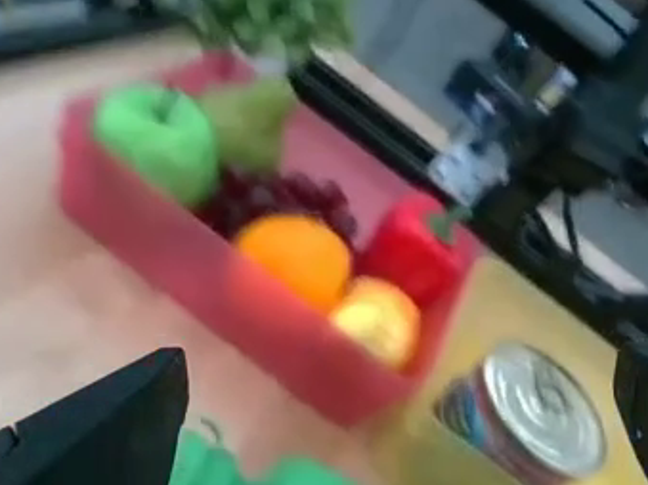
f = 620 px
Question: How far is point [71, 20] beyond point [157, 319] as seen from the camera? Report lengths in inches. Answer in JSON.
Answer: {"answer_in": 5.8}

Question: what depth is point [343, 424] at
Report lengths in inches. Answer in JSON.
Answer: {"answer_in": 14.5}

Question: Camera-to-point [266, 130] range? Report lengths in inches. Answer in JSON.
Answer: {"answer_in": 17.4}

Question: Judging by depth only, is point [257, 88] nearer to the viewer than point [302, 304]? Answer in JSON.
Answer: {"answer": false}

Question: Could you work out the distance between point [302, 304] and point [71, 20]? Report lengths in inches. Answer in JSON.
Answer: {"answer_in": 13.4}

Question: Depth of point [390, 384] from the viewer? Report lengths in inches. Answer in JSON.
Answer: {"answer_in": 13.1}

